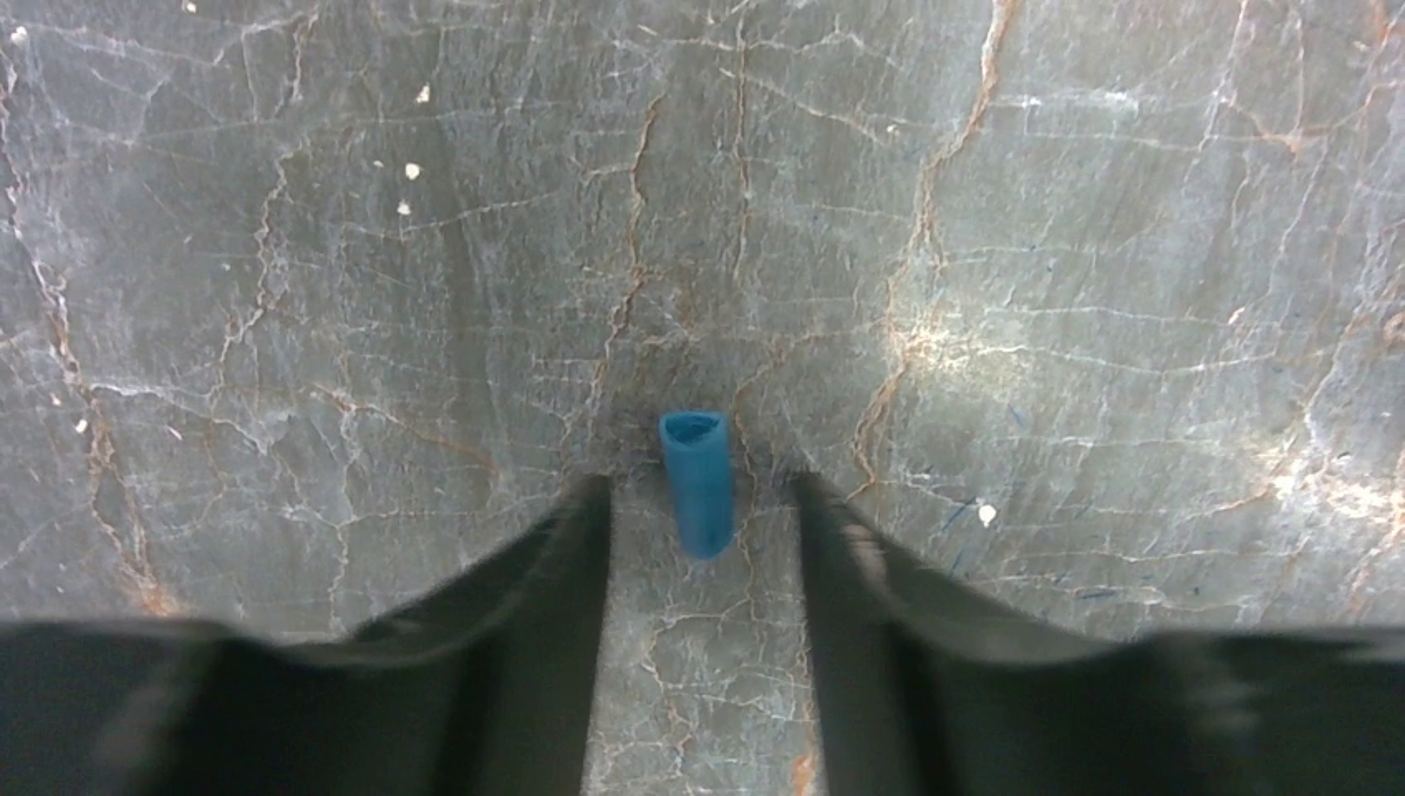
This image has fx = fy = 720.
- How wide is the blue cap where the fingers would close on it? Answer in a sentence.
- The width of the blue cap is 13 millimeters.
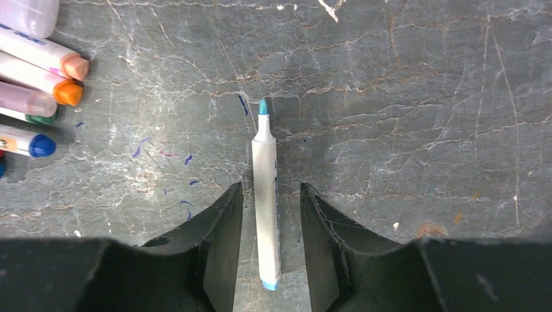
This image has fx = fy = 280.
- How wide is the uncapped pen where the fingers would close on it? Answer in a sentence.
- The width of the uncapped pen is 12 millimeters.
